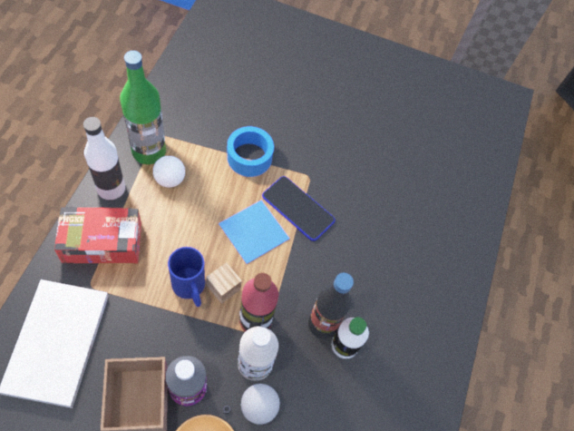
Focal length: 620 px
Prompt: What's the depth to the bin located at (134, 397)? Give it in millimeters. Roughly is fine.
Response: Roughly 1124 mm from the viewpoint.

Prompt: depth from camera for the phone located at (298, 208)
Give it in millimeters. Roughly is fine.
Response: Depth: 1334 mm.

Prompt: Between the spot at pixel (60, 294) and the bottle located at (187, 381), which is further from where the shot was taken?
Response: I think the spot at pixel (60, 294).

